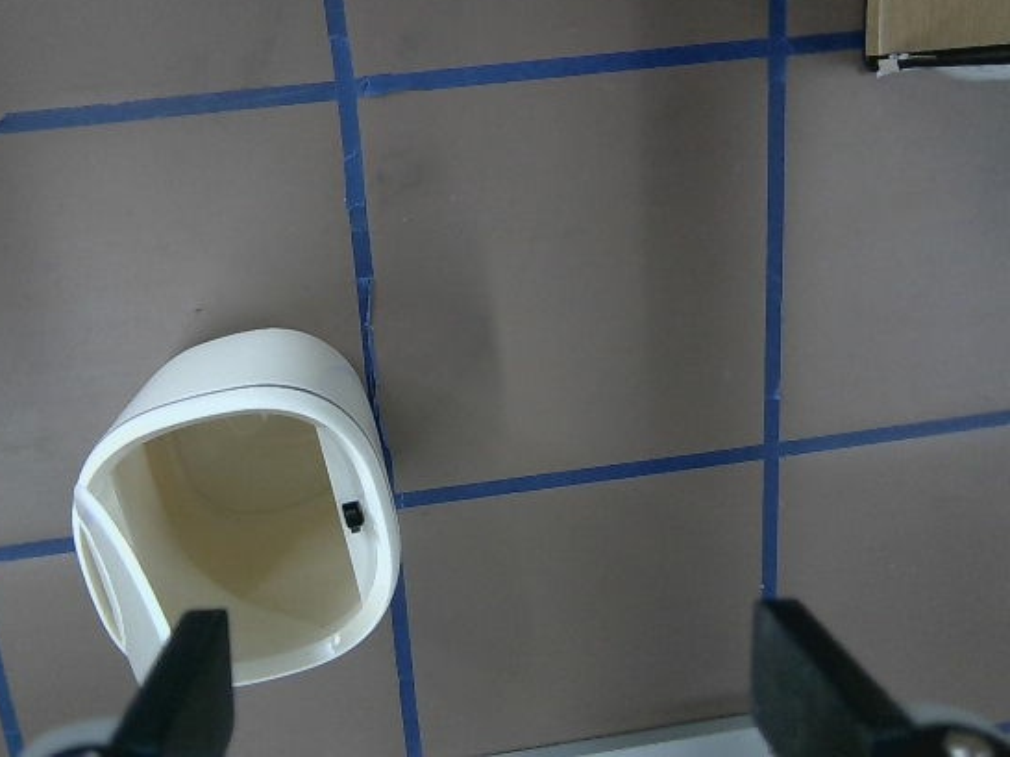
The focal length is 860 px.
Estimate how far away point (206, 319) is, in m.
0.47
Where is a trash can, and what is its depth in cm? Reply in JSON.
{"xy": [235, 493], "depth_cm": 48.4}
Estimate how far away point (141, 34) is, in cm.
42.5
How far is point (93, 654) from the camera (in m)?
0.51
